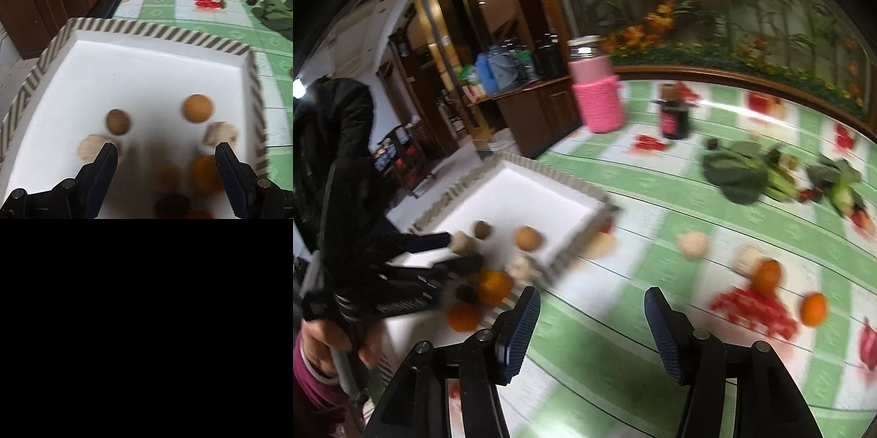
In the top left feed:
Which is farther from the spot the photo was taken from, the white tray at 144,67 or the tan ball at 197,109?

The white tray

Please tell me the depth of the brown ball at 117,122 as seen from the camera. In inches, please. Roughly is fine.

6 in

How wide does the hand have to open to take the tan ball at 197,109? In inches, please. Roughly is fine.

1 in

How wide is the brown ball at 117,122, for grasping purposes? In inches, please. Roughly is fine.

1 in

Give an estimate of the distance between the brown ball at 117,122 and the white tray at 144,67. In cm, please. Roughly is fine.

8 cm

